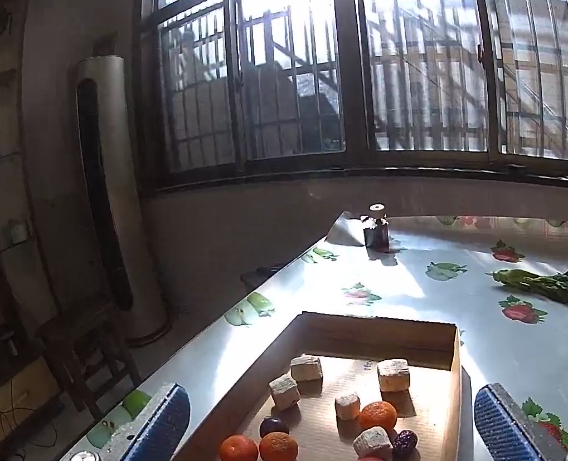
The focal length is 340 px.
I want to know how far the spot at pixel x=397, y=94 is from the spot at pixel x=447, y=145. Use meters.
0.33 m
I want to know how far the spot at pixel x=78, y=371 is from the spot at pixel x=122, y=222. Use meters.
0.86 m
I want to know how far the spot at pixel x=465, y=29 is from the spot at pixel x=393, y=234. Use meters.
1.13 m
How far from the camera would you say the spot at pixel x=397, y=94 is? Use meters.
1.42 m
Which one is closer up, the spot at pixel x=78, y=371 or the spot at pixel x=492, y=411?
The spot at pixel x=492, y=411
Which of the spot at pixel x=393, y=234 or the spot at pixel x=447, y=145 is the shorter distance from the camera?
The spot at pixel x=393, y=234
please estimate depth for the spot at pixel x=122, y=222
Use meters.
1.80 m
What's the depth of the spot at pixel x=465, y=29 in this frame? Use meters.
1.18 m
